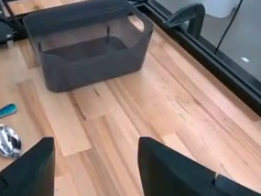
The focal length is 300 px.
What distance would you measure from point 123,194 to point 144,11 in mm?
454

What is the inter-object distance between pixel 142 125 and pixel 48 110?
0.475 ft

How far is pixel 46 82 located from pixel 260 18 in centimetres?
233.2

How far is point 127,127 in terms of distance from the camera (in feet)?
1.442

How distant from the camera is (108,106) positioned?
0.467 meters

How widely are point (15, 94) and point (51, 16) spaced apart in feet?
0.536

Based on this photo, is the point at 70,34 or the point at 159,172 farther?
the point at 70,34

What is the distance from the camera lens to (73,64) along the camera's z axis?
1.480 ft

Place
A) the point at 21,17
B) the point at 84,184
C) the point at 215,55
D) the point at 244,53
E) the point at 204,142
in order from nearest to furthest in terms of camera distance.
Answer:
the point at 84,184 → the point at 204,142 → the point at 215,55 → the point at 21,17 → the point at 244,53

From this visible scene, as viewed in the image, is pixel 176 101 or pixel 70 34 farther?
pixel 70 34

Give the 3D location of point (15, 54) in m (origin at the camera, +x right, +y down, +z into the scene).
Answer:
(-0.222, -0.084, 0.544)

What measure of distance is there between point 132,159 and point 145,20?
0.819 feet

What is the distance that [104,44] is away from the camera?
59.2 centimetres

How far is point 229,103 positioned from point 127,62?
170 mm

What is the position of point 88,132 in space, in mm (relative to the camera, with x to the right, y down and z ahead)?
(-61, 49, 426)

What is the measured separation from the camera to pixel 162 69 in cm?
54.9

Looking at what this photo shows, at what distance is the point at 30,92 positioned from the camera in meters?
0.472

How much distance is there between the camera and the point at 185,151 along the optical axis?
0.421 meters

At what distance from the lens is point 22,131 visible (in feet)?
1.356

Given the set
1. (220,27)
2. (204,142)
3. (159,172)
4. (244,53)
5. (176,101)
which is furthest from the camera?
(220,27)

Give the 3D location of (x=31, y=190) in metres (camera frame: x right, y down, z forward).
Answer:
(-0.022, 0.021, 0.064)

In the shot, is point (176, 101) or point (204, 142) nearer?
point (204, 142)

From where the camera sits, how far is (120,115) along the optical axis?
45.6cm
